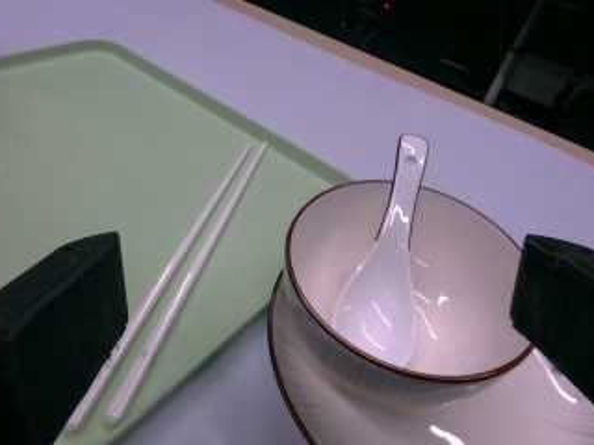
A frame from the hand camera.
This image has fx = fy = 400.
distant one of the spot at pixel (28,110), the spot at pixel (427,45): The spot at pixel (427,45)
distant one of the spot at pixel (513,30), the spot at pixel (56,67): The spot at pixel (513,30)
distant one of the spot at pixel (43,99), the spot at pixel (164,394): The spot at pixel (43,99)
